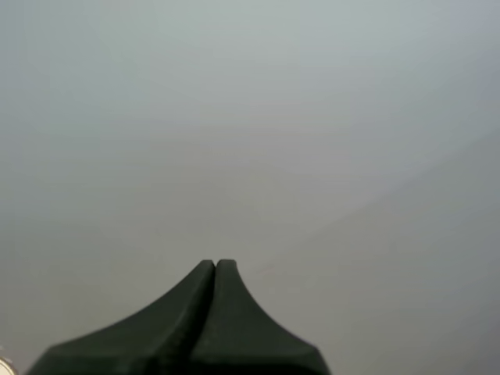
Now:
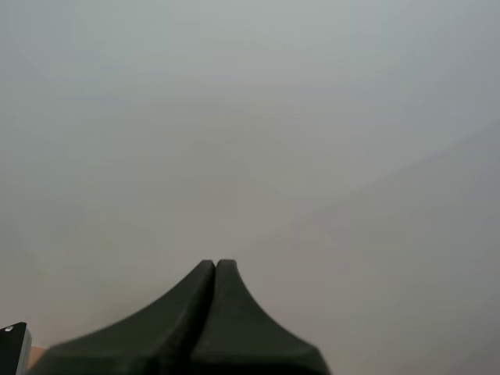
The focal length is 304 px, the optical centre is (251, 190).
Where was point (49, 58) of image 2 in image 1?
[18, 115]
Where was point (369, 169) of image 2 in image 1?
[333, 207]
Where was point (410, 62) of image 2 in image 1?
[359, 110]
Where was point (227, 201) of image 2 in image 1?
[200, 244]
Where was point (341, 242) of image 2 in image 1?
[314, 278]
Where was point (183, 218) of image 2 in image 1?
[156, 264]
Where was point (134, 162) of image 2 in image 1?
[105, 211]
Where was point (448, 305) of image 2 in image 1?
[422, 333]
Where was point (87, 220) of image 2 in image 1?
[56, 272]
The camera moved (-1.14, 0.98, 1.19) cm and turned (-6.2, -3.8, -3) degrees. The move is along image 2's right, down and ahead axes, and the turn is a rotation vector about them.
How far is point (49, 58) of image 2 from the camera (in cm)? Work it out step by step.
In image 1: (18, 115)
Lens distortion: small
With the camera's turn undone = (18, 115) rotated by (6.2, 3.8, 3) degrees = (46, 72)
Parallax in y = 72 - 58 = 14 px
Pixels from centre = 72 - 190 = -118 px
Depth = (focal length * move down - pixels from centre * move ahead) / parallax = (304 * 0.98 - (-118) * 1.19) / 14 = (297.92 - (-140.42)) / 14 = 438.34 / 14 = 31.3 cm
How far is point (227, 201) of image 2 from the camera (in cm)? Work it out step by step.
In image 1: (200, 244)
Lens distortion: small
With the camera's turn undone = (200, 244) rotated by (6.2, 3.8, 3) degrees = (219, 208)
Parallax in x = 219 - 227 = -8 px, too small to triangulate
Depth by eye: about 36.0 cm
